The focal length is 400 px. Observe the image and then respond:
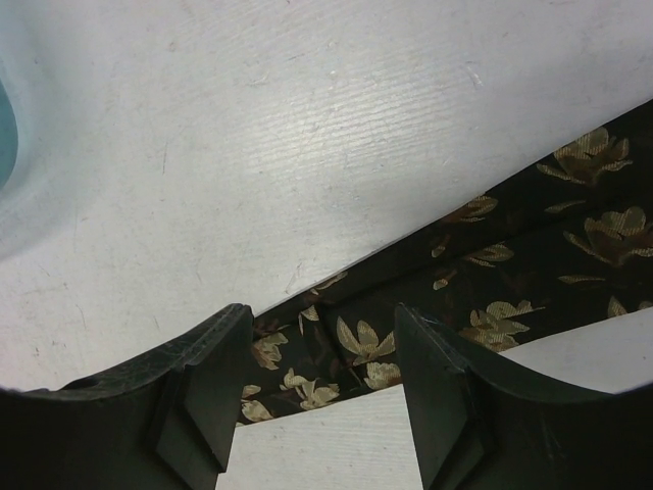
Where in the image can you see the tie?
(531, 255)

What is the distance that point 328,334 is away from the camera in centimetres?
20.7

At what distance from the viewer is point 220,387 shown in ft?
0.344

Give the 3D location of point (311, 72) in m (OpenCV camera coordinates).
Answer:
(-0.006, -0.080, 0.187)

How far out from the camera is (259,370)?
0.741 feet

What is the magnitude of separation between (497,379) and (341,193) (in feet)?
0.445

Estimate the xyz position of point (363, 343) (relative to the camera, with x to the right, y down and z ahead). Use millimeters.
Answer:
(20, 50, 203)

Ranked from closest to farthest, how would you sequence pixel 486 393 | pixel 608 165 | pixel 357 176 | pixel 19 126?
pixel 486 393 → pixel 608 165 → pixel 357 176 → pixel 19 126

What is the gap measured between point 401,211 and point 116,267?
0.190 metres

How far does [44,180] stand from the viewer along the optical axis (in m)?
0.263

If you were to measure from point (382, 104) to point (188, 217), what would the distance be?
127 mm

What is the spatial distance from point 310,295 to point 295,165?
6.8 cm

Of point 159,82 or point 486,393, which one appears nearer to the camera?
point 486,393

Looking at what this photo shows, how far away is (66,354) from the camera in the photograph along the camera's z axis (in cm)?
30.7

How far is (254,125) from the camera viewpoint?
0.667ft

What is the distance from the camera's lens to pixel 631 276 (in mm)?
160

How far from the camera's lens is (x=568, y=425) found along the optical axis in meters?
0.044

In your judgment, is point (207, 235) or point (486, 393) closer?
point (486, 393)
